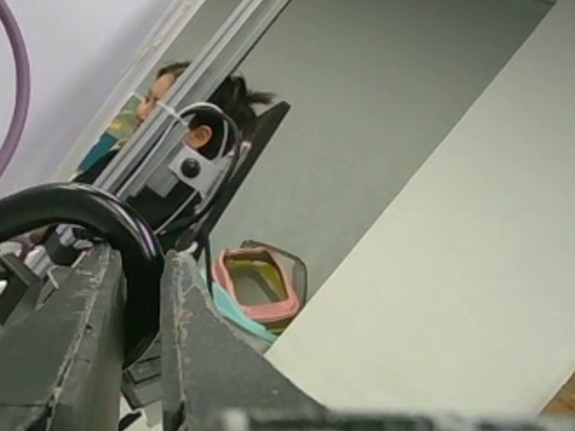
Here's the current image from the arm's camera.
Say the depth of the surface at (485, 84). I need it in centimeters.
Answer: 312.1 cm
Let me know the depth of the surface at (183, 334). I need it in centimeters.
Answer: 9.6 cm
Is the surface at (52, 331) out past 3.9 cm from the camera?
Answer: Yes
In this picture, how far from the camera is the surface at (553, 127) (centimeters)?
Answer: 285.4 cm
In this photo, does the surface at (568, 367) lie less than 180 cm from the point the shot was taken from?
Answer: No
